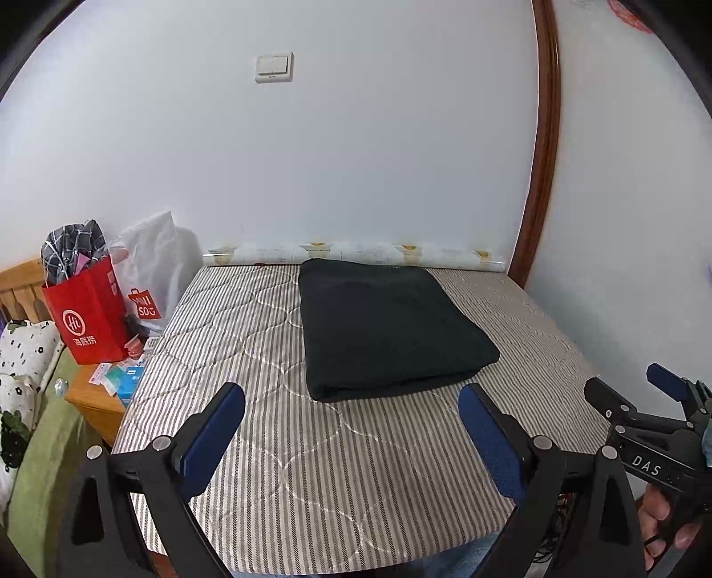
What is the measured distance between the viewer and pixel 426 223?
0.72m

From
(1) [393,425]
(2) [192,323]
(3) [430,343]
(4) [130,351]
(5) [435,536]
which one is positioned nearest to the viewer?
(5) [435,536]

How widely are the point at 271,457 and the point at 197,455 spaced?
243 mm

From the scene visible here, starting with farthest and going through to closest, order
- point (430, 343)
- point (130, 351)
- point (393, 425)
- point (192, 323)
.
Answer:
point (130, 351) > point (192, 323) > point (430, 343) > point (393, 425)

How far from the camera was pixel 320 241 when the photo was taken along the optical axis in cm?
71.0

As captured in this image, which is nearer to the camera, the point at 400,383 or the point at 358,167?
the point at 400,383

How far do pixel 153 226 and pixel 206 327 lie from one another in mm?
318

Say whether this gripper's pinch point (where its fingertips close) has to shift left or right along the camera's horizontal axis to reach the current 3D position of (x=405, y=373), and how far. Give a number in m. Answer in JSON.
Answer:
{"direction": "right", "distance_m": 0.068}

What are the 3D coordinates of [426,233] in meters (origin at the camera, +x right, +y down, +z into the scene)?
(0.212, -0.215, 0.743)

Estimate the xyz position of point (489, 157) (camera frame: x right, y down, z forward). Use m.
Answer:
(0.392, -0.434, 0.625)

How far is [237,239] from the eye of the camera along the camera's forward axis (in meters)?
0.67

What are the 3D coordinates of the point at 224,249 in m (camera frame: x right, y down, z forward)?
(-0.335, -0.154, 0.647)

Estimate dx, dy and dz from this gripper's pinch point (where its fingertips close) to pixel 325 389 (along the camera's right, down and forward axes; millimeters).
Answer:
(-33, 63, 191)

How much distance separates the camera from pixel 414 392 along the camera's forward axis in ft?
1.21

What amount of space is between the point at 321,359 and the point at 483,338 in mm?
242

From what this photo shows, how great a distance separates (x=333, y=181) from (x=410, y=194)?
8.17 inches

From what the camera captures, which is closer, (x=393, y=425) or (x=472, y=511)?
(x=472, y=511)

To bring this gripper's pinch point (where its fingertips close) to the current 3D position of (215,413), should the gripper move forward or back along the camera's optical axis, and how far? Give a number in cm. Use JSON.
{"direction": "back", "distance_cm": 4.7}

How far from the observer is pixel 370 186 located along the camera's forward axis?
0.65 m

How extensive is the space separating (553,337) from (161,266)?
988 mm

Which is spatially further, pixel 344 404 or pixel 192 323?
pixel 192 323

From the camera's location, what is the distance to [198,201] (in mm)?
597

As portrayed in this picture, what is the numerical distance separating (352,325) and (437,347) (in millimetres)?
123

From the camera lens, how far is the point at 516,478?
58 mm

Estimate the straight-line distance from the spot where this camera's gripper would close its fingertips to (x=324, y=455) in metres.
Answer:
0.20

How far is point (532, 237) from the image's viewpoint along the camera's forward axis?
74.7cm

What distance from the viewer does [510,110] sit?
1.761 ft
